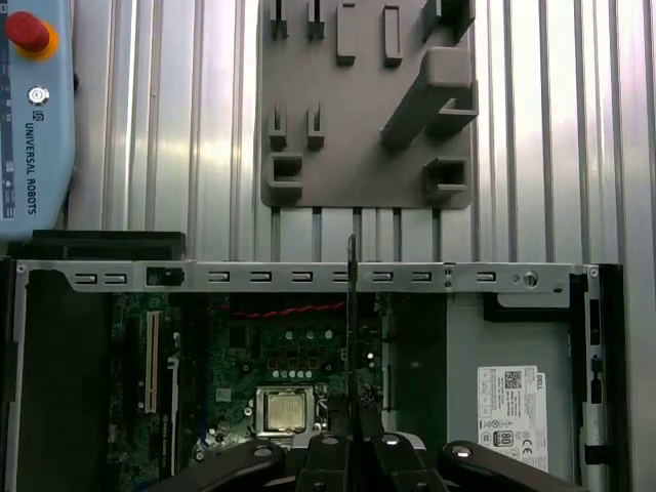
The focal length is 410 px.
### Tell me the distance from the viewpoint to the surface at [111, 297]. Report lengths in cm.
36.1

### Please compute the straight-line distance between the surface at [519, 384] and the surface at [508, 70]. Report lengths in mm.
331

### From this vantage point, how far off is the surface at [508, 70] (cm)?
41.9

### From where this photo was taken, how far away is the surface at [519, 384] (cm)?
24.1

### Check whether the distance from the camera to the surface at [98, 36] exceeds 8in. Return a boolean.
true

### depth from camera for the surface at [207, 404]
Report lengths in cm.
36.3

